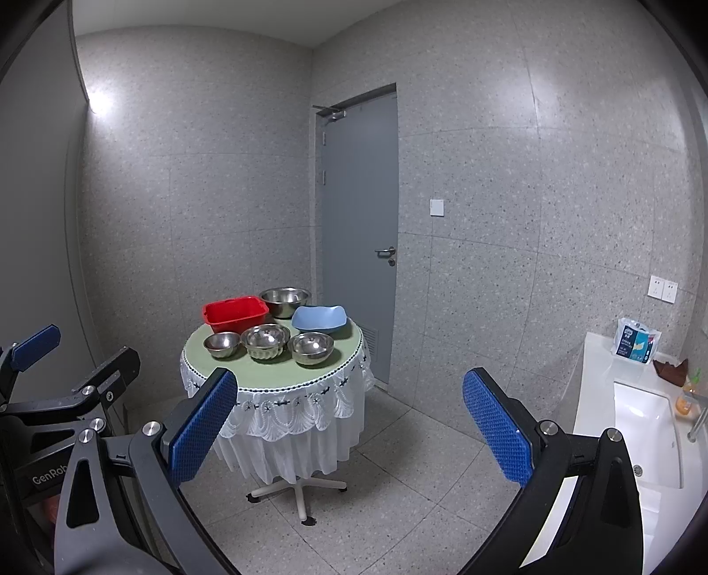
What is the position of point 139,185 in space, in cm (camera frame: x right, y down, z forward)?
(-144.2, -77.3, 137.9)

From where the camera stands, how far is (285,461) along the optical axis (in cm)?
64.6

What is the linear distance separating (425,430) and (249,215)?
2.00 meters

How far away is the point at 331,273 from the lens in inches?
90.86

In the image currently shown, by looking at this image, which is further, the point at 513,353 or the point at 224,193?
the point at 224,193

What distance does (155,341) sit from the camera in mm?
1720

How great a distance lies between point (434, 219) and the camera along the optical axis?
132.2 centimetres

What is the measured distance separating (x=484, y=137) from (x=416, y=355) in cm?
126.5

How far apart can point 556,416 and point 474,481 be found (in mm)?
526

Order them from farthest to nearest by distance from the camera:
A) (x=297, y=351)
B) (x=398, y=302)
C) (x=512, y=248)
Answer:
(x=398, y=302), (x=512, y=248), (x=297, y=351)

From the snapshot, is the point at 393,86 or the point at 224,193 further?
the point at 224,193

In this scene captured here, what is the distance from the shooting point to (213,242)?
1.88 metres

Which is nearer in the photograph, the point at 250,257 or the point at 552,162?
the point at 552,162

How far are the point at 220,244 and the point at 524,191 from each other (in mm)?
1992

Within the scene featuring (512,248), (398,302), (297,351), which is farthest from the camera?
(398,302)

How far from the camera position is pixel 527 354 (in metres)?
1.04

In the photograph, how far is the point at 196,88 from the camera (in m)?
1.38

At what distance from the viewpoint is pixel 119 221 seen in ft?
4.43

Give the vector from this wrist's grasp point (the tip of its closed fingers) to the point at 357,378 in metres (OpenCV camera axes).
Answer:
(0.027, 0.179, 0.574)

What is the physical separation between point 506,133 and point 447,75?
1.547ft

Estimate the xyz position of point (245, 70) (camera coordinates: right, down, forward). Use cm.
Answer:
(-82.4, -183.9, 154.8)

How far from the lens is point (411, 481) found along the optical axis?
113.4 centimetres

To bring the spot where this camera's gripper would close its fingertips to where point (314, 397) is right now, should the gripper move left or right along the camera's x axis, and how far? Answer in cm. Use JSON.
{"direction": "left", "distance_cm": 7.6}

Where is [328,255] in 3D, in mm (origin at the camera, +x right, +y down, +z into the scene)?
(-152, -345, 2291)

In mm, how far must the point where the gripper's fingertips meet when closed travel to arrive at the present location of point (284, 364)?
588

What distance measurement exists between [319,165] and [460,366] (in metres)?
1.89

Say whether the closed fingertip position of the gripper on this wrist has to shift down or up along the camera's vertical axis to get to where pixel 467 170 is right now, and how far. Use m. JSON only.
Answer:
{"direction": "up", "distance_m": 0.630}
